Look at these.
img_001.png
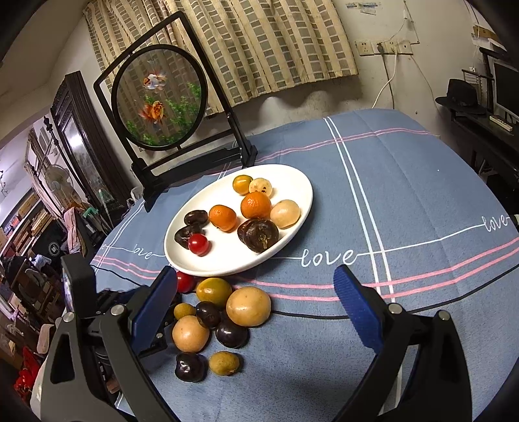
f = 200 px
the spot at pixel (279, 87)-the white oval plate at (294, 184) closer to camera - the white oval plate at (294, 184)
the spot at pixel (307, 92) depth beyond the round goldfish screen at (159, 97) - 0.485 meters
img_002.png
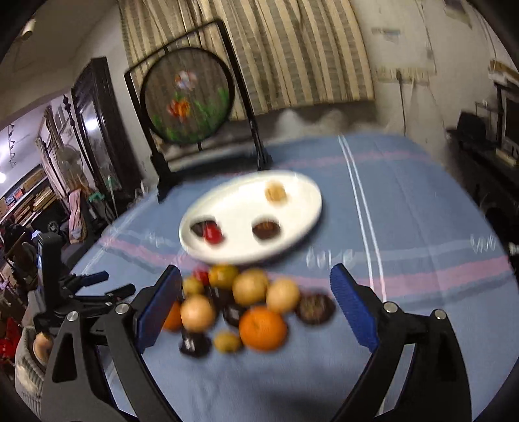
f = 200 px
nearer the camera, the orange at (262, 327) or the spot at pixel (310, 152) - the orange at (262, 327)
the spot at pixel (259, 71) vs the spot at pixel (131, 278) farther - the spot at pixel (259, 71)
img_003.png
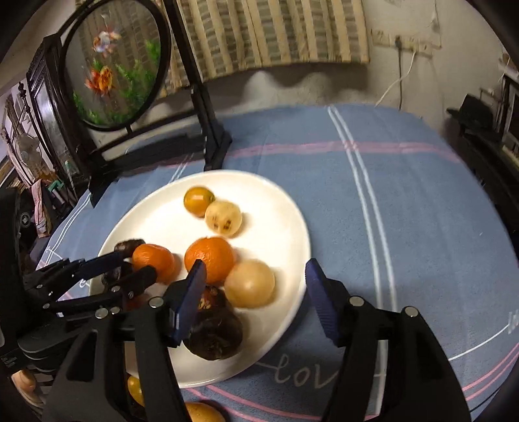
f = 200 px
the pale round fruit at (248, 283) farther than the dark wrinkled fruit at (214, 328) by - 0.030 meters
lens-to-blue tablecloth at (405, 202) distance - 0.179 meters
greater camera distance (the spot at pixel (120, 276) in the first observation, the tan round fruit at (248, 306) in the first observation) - the spot at pixel (120, 276) in the first observation
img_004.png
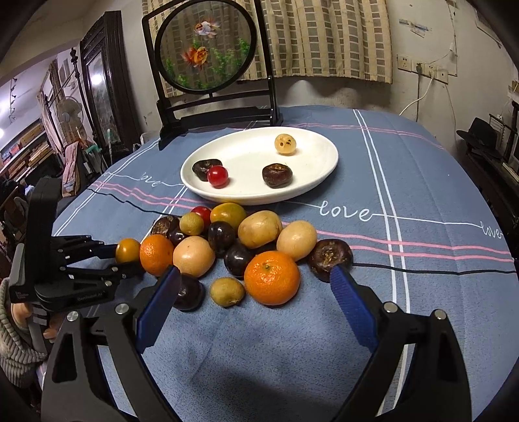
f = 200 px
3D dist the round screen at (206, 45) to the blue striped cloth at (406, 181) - 0.542 meters
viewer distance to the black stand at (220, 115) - 0.508 meters
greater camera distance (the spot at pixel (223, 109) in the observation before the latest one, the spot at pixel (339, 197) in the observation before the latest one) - the spot at pixel (223, 109) in the observation before the latest one
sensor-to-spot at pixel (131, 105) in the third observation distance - 0.279 meters
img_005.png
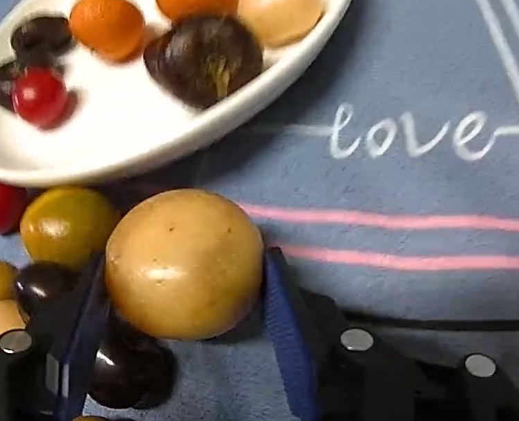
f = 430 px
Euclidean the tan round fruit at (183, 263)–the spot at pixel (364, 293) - 0.062 meters
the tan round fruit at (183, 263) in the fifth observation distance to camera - 0.106 meters
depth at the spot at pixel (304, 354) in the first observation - 0.144 meters
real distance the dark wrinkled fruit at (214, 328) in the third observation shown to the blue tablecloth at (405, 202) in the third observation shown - 0.224 meters
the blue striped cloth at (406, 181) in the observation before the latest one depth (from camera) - 0.236 meters
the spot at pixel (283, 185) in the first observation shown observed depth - 0.345 meters
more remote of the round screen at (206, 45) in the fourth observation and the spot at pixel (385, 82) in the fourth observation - the spot at pixel (385, 82) in the fourth observation
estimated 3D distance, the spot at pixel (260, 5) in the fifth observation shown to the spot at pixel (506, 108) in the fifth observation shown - 0.116 meters
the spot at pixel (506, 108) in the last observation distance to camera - 0.143 meters
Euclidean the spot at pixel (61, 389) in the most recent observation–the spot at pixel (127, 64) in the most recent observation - 0.201 meters
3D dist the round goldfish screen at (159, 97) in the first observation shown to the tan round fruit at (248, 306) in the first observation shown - 0.507 meters
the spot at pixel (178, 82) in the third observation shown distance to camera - 0.676 meters
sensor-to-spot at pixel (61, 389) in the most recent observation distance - 0.068 meters
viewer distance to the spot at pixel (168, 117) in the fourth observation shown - 0.540 meters
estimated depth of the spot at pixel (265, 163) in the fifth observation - 0.172 meters
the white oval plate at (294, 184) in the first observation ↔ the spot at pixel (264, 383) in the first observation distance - 0.283 meters
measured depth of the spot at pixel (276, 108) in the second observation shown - 0.983 meters
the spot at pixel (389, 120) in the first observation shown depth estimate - 0.377 meters
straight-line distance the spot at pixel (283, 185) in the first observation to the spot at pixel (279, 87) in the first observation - 0.743 meters
